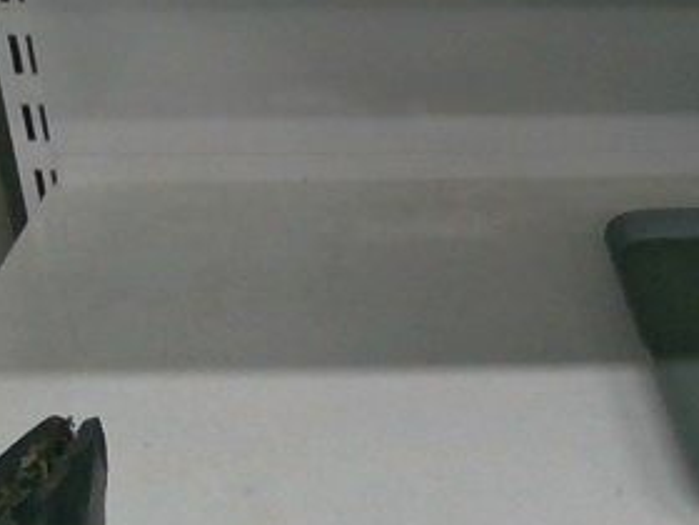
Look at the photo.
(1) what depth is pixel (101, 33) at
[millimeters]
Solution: 670 mm.
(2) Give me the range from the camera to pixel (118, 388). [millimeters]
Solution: 525 mm.
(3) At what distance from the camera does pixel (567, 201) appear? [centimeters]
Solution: 67.1 cm.
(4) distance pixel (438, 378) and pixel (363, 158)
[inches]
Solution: 9.1 in.
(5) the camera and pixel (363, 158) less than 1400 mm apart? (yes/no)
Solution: Yes.
